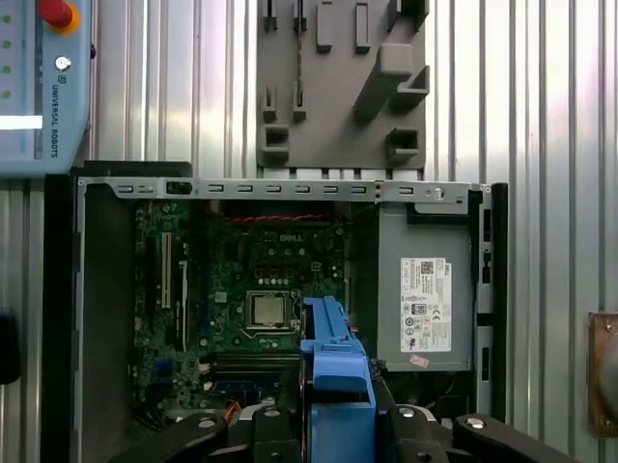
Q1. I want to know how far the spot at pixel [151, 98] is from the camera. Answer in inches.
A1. 18.0 inches

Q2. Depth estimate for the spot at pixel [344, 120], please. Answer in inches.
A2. 18.2 inches

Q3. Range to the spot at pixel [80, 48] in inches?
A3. 16.3 inches

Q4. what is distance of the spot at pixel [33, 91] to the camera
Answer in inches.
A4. 16.4 inches

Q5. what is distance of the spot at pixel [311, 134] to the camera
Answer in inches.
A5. 18.1 inches

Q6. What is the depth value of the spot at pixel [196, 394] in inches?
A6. 17.3 inches

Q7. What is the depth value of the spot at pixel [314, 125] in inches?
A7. 18.1 inches

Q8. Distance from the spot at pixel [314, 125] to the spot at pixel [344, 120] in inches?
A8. 1.5 inches

